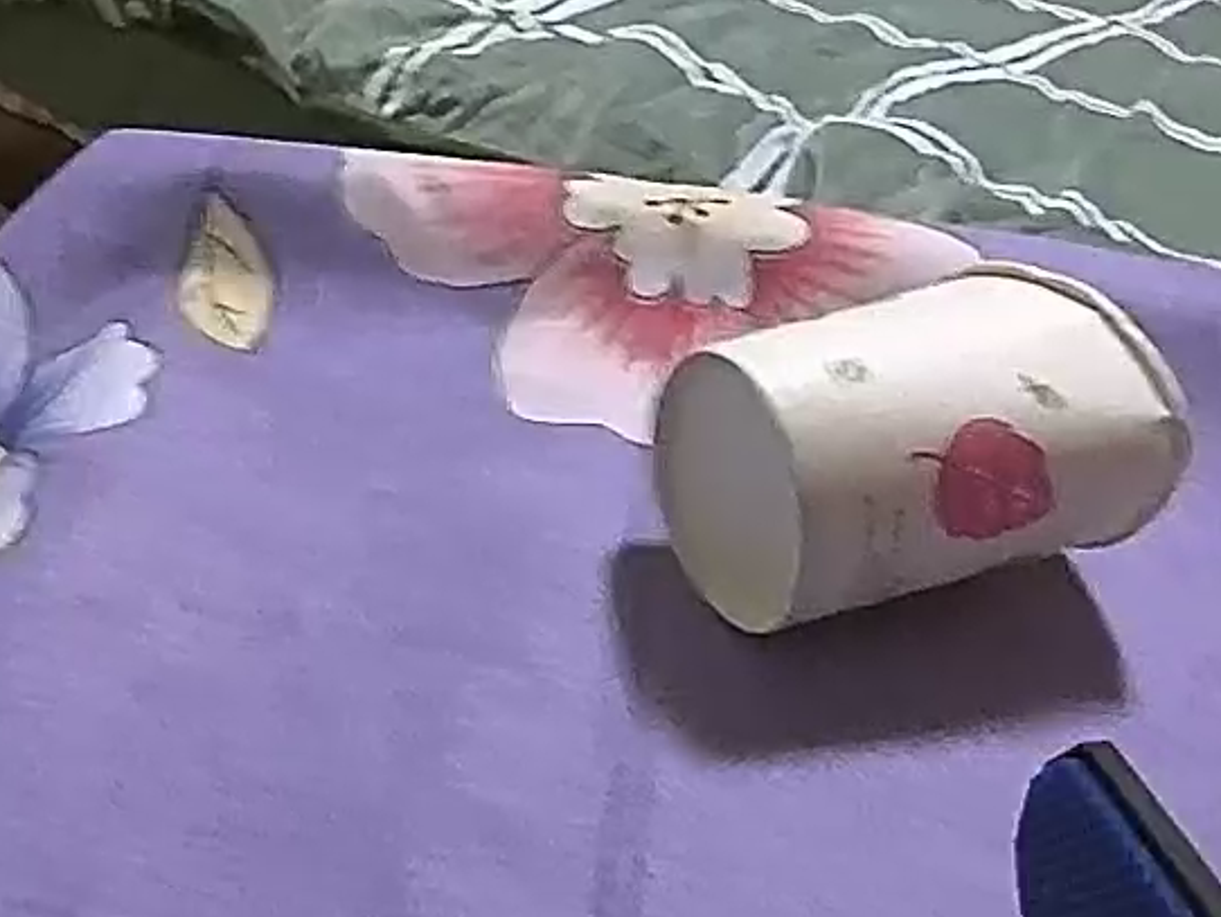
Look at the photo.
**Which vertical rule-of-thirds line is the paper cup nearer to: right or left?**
right

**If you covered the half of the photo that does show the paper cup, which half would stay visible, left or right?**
left

